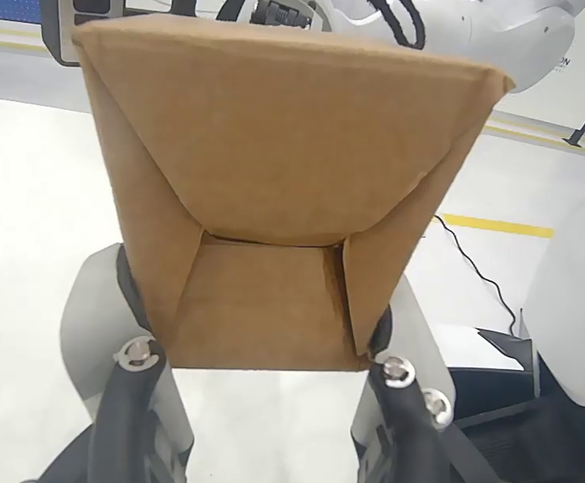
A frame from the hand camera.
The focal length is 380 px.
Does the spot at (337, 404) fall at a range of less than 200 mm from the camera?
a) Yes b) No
b

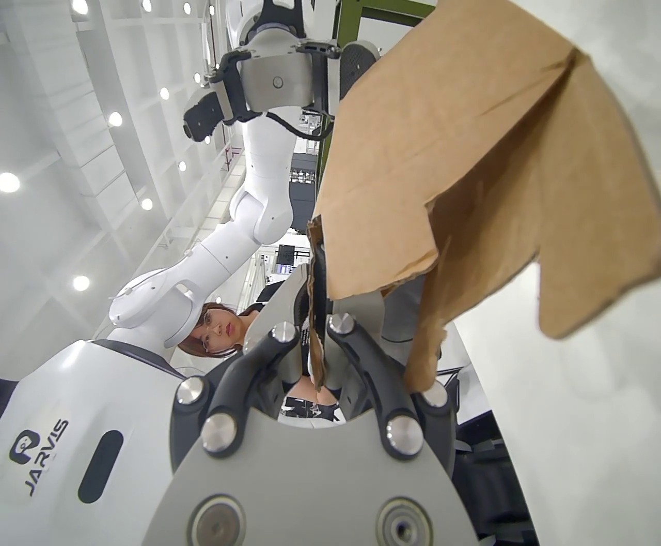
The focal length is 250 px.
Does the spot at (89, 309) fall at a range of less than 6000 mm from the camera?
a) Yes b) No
a

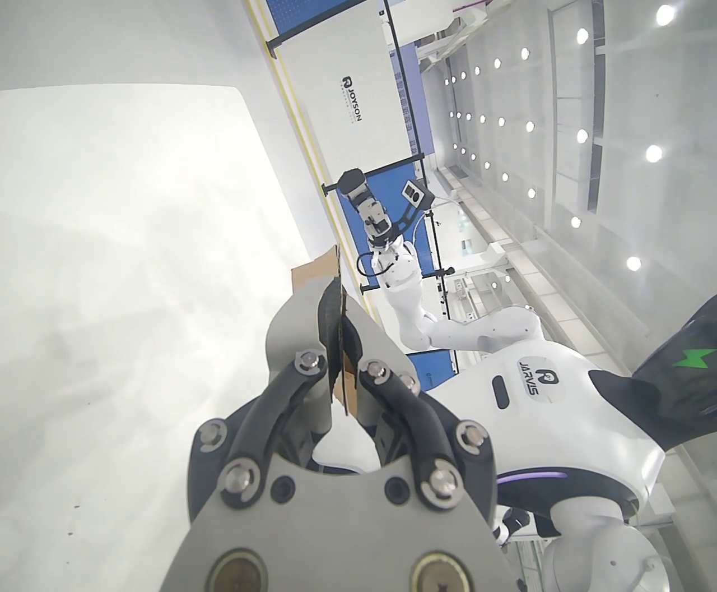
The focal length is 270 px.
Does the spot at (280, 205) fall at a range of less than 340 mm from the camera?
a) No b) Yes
a

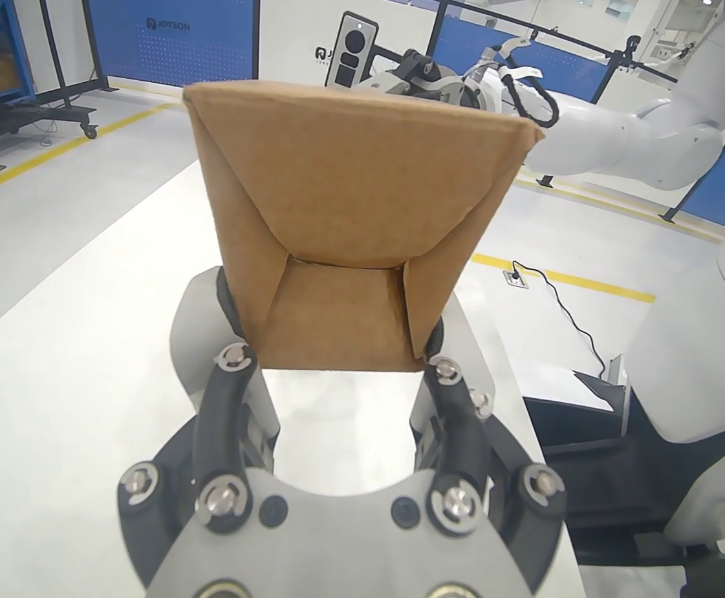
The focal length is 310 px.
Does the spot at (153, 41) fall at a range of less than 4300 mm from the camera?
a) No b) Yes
b

